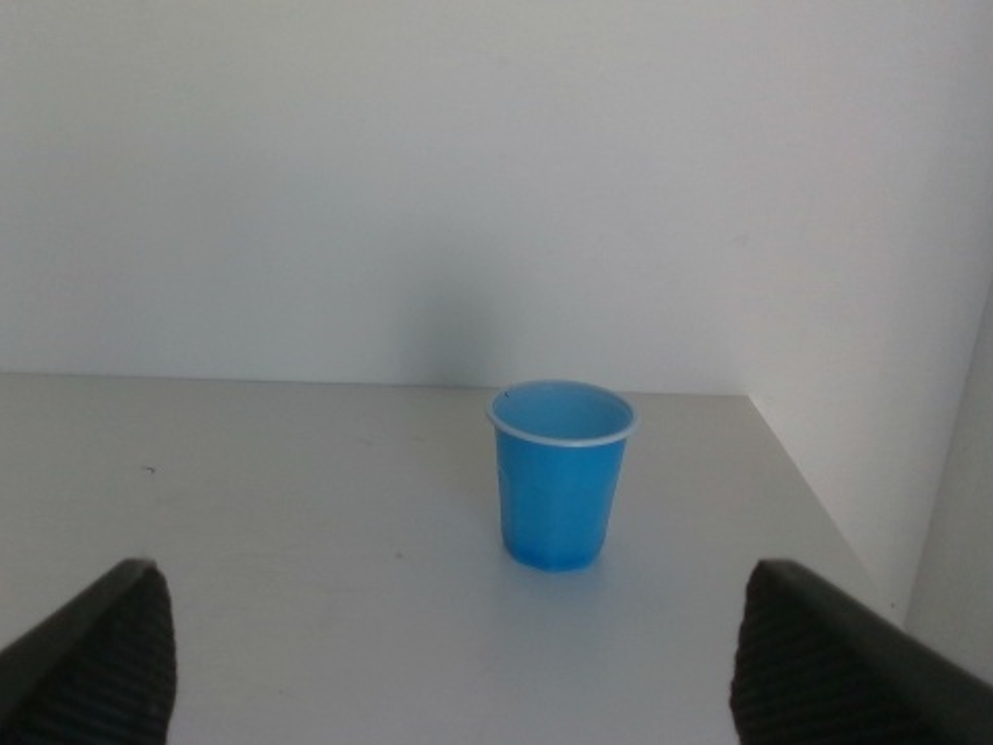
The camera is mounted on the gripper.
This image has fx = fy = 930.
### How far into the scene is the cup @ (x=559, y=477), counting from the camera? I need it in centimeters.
42.8 centimeters

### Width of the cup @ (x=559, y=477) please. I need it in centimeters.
5.7 centimeters

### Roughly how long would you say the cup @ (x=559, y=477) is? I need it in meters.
0.096 meters

